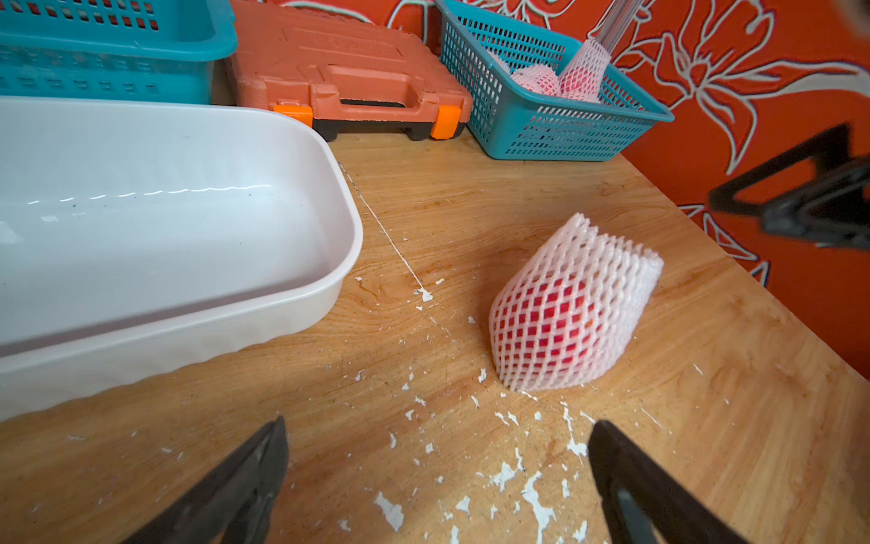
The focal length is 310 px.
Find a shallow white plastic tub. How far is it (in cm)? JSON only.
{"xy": [182, 227], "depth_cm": 22.5}
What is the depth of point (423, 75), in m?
0.386
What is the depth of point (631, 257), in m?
0.183
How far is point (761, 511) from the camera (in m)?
0.243
